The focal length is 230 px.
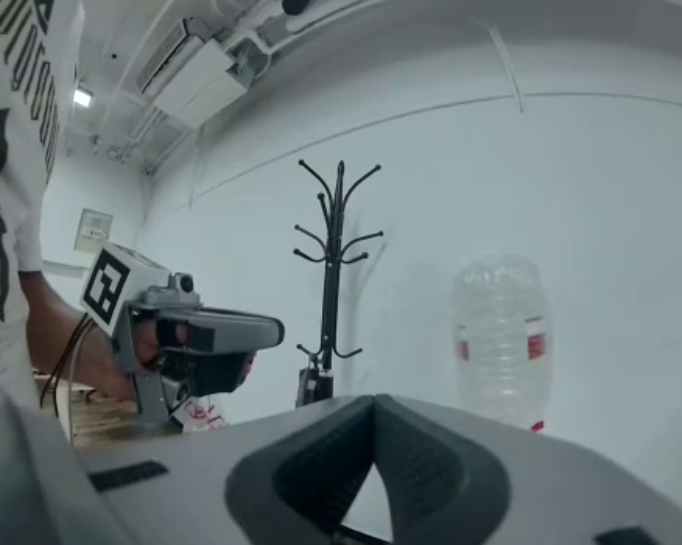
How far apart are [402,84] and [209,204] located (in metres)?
1.717

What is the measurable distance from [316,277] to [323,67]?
1590 millimetres

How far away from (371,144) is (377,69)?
60.9 cm

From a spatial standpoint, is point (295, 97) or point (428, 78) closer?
point (428, 78)

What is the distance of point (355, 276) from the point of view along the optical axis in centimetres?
102.4

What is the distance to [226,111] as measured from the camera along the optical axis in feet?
7.081

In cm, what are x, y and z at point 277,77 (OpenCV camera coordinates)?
(-60.6, -173.8, 176.2)

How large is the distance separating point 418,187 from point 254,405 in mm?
1419

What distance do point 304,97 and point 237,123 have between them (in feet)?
2.761

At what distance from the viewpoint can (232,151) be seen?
6.060 ft

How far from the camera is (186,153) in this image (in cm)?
250.5

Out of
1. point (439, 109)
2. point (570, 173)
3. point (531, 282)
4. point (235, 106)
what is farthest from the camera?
point (235, 106)

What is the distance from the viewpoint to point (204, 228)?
1853 mm

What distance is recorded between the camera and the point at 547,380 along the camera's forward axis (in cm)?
43.8

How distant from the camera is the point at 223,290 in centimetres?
154.0

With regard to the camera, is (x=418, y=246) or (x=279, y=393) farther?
(x=279, y=393)

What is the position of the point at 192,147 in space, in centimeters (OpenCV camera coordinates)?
(-178.3, -147.0, 242.2)

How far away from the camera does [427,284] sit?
0.853 m

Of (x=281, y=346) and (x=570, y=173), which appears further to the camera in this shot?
(x=281, y=346)

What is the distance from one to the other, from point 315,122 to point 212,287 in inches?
51.93

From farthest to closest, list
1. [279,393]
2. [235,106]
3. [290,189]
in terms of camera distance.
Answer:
[235,106], [290,189], [279,393]

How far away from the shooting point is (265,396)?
1185mm

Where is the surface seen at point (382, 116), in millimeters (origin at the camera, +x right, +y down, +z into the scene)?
(198, -826, 1099)
